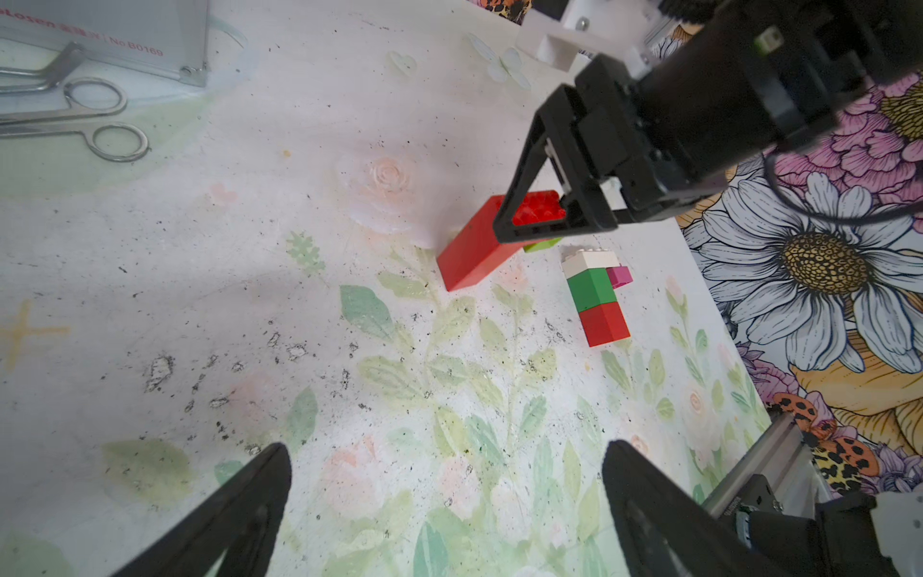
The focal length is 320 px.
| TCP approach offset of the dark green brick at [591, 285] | 10.1 inches. |
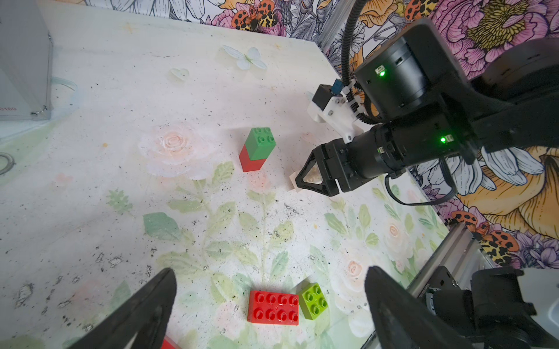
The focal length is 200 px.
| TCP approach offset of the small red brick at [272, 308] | 3.3 inches. |
